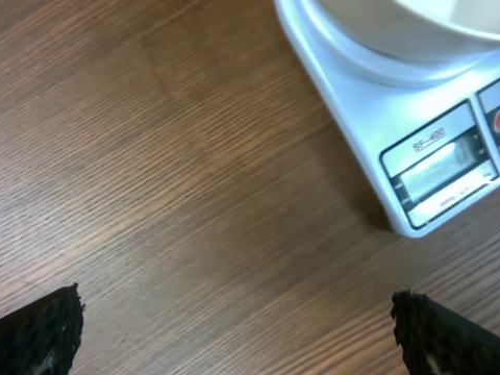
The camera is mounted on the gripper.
Relative move from jaws to the white scale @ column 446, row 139?
Answer: 5 inches right, 0 inches up and 5 inches forward in the hand's frame.
